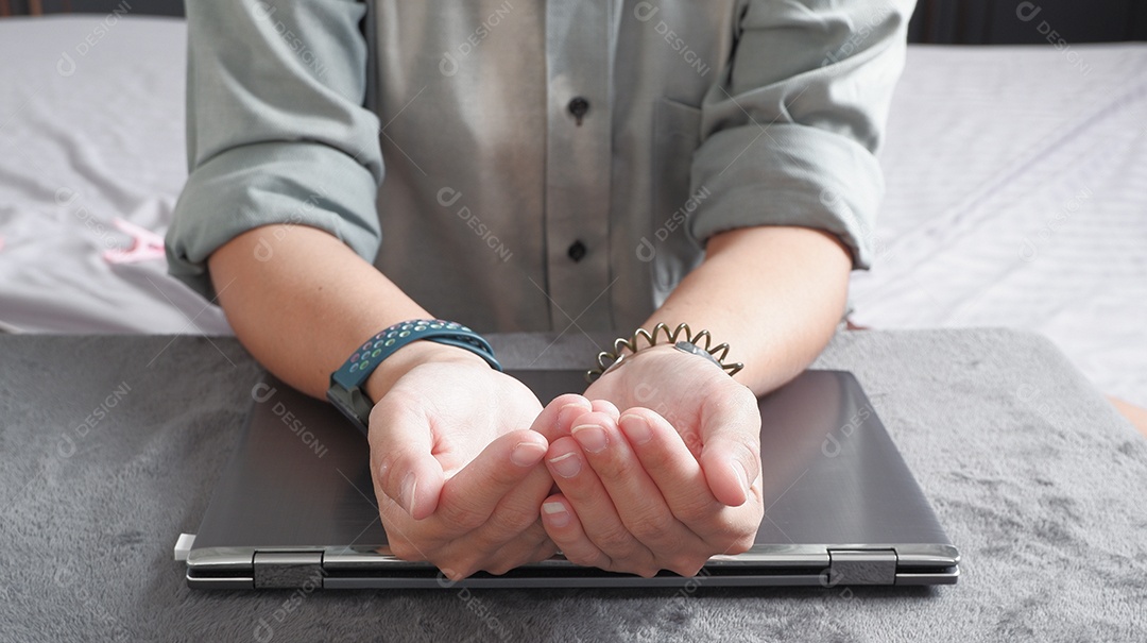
[request] Distance from camera to the wristwatch at (384, 349): does it exceed 17 inches? (Y/N)
[reply] Y
[request] Distance from camera to the laptop lid at (794, 543): does it exceed 50 inches? (Y/N)
[reply] N
[request] Distance from camera to point (639, 36): does it exceed 50 inches? (Y/N)
[reply] N
[request] Distance from camera to point (656, 4): does it exceed 70 inches? (Y/N)
[reply] N
[request] Distance from camera to point (690, 43): does it exceed 20 inches? (Y/N)
[reply] Y
[request] Distance from camera to point (391, 434): does it exceed 49 inches? (Y/N)
[reply] N
[request] Could you work out the distance between the wristwatch at (384, 349) and the laptop lid at (794, 543)? No need to be exact. Tell me briefly.
[reply] Going straight from the wristwatch at (384, 349) to the laptop lid at (794, 543) covers 8 inches.
[request] Between point (656, 4) and point (391, 434), how far is it? No need to be exact. Tell me briefly.
[reply] Measured in 3D, the distance from point (391, 434) to point (656, 4) is 15 inches.
